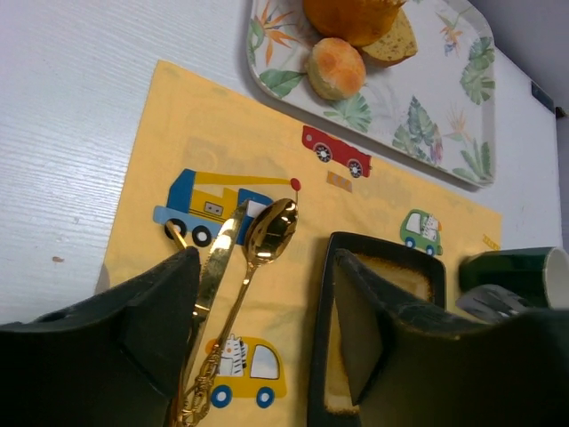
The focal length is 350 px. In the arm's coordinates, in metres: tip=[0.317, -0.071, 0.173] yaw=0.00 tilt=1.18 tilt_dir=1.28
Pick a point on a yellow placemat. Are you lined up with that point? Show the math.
Yellow placemat: pixel (200, 128)
Where the gripper would land if it went straight down: (159, 270)
Error right in the picture ≈ 0.026 m
Error up in the picture ≈ 0.125 m
Picture right, in the arm's axes = (cos(yaw), sin(yaw)) = (cos(0.00), sin(0.00)) = (1.000, 0.000)
Picture up, in the arm's axes = (-sin(yaw), cos(yaw)) = (0.000, 1.000)
Move = error right * picture right + error up * picture up = 0.026 * (1.000, 0.000) + 0.125 * (0.000, 1.000) = (0.026, 0.125) m
New position = tip + move = (0.317, -0.071) + (0.026, 0.125) = (0.343, 0.054) m
Distance to move = sqrt(0.026^2 + 0.125^2) = 0.128 m
Lined up (within 0.02 m)? 0.128 >= 0.02, so no
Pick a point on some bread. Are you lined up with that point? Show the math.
Bread: pixel (334, 66)
Where the gripper would land if it went straight down: (159, 270)
Error right in the picture ≈ 0.146 m
Error up in the picture ≈ 0.208 m
Picture right, in the arm's axes = (cos(yaw), sin(yaw)) = (cos(0.00), sin(0.00)) = (1.000, 0.000)
Picture up, in the arm's axes = (-sin(yaw), cos(yaw)) = (0.000, 1.000)
Move = error right * picture right + error up * picture up = 0.146 * (1.000, 0.000) + 0.208 * (0.000, 1.000) = (0.146, 0.208) m
New position = tip + move = (0.317, -0.071) + (0.146, 0.208) = (0.463, 0.137) m
Distance to move = sqrt(0.146^2 + 0.208^2) = 0.254 m
Lined up (within 0.02 m)? 0.254 >= 0.02, so no
